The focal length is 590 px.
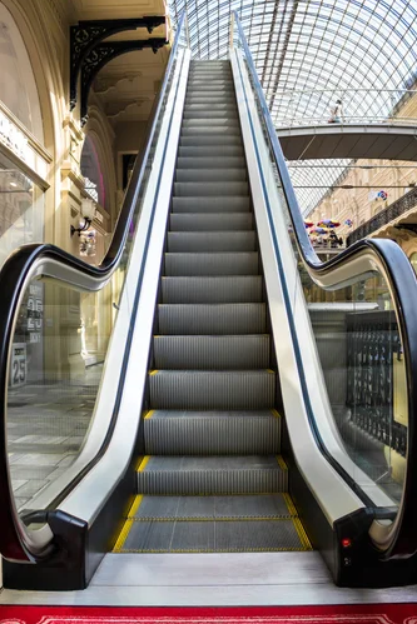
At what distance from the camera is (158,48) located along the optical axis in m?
10.5

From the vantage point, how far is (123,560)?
2.21 m

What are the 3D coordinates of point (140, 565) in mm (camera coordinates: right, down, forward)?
(-245, 918, 2167)

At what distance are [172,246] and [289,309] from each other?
1.62 meters

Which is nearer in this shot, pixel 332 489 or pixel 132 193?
pixel 332 489

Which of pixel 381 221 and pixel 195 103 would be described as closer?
pixel 195 103

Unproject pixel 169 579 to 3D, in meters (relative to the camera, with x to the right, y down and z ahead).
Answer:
(-0.13, 0.92, 2.06)

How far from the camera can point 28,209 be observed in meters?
8.65

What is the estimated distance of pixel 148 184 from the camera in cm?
497

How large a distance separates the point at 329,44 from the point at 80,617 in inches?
1559

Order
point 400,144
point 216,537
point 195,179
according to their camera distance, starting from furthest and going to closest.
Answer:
point 400,144, point 195,179, point 216,537

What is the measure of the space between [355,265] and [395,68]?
111 feet

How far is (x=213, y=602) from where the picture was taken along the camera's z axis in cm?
192

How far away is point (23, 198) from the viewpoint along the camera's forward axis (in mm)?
8443

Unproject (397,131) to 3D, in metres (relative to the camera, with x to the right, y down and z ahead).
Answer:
(5.70, -5.43, 17.51)

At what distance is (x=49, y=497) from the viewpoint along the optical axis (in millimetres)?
2055

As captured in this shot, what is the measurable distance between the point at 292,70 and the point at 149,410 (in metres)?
42.2

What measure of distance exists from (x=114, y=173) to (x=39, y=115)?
568cm

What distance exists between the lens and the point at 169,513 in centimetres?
263

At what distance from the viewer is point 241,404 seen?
3349 mm

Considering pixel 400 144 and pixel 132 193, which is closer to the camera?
pixel 132 193

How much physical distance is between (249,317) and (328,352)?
1188mm

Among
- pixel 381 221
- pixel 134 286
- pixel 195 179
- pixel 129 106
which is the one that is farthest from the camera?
pixel 381 221
